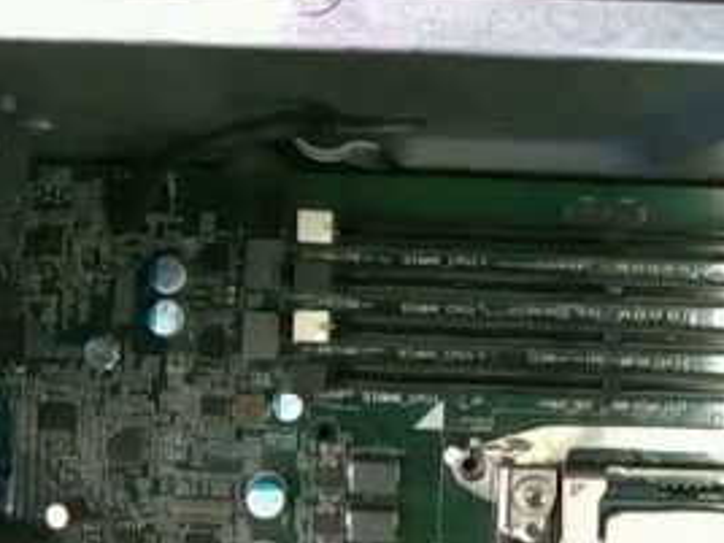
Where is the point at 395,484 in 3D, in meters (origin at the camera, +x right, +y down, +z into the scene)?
(0.007, 0.045, 0.227)

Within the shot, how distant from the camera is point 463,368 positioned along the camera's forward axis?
0.234 m

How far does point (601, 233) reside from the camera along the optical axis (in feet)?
0.772

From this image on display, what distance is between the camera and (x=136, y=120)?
18.6cm

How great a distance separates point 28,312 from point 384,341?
0.078 metres

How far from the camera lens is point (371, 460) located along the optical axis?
22.9 centimetres

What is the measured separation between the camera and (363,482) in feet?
0.743

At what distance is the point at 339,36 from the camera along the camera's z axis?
0.087 metres

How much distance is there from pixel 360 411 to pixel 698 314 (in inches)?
3.02

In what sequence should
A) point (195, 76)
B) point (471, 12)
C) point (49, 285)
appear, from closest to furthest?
1. point (471, 12)
2. point (195, 76)
3. point (49, 285)

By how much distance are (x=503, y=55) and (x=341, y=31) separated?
0.044 feet

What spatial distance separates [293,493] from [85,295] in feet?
0.206

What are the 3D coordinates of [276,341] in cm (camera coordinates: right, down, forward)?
(-1.8, 1.5, 22.6)

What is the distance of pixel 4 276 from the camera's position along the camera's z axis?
233 millimetres

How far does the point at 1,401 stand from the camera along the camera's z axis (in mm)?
232

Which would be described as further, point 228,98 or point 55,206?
point 55,206

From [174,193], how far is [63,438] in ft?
0.194

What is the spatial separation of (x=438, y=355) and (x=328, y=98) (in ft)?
0.243

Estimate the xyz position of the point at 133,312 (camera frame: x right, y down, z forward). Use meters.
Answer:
(-0.050, 0.009, 0.234)

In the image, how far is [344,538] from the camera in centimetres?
22.9

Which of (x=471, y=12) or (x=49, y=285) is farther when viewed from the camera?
(x=49, y=285)

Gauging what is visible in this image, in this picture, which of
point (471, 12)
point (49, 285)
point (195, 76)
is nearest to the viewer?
point (471, 12)
